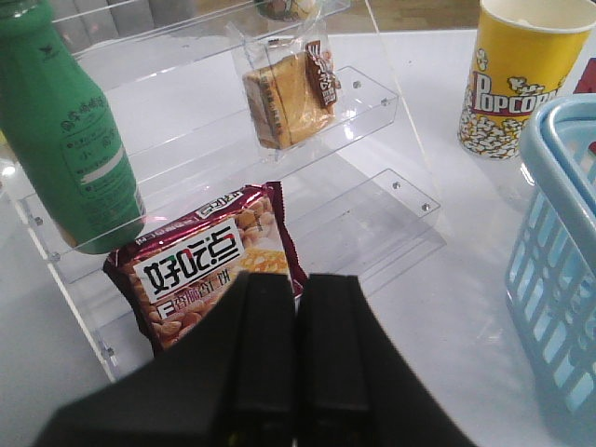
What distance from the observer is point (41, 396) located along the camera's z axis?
0.380 meters

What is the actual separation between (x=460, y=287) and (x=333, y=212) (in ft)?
0.513

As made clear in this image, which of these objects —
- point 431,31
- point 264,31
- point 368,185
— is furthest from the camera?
point 431,31

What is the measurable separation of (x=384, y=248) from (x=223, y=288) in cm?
19.5

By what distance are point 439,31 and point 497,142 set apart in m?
0.366

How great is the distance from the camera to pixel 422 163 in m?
0.580

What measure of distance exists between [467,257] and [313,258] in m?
0.158

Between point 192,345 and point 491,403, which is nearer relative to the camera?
point 192,345

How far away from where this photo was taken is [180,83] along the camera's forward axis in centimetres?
72.7

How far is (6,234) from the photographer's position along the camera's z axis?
50.6 centimetres

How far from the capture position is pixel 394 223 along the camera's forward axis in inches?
20.02

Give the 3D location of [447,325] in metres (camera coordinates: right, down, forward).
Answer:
(0.136, 0.112, 0.419)

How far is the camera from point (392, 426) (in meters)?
0.067

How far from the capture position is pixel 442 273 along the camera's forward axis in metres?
0.459

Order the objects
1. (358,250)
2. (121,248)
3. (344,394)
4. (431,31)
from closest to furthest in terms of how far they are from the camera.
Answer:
1. (344,394)
2. (121,248)
3. (358,250)
4. (431,31)

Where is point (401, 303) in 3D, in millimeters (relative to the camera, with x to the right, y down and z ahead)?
(98, 96, 437)

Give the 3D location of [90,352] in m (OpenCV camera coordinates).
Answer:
(-0.184, 0.132, 0.407)

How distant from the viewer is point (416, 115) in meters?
0.654

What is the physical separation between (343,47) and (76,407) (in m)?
0.794

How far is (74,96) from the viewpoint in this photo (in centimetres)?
27.7

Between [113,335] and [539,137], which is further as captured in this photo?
[113,335]

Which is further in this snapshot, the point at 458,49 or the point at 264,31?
the point at 458,49

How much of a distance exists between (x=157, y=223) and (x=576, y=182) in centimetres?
28.4
